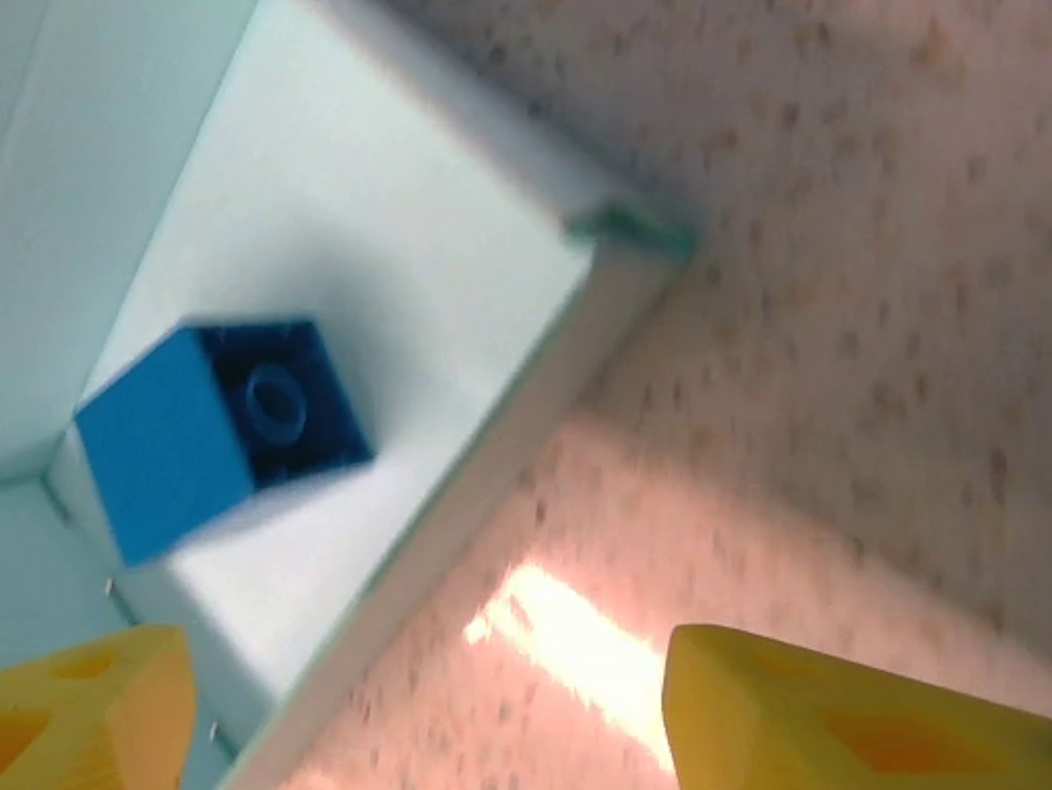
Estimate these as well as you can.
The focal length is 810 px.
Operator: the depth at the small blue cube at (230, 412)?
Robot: Around 132 millimeters.
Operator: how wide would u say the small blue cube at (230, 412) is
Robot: Something like 31 millimeters.
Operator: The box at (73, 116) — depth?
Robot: Looks like 151 millimeters.
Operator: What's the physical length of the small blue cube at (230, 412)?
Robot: About 47 millimeters, I think.
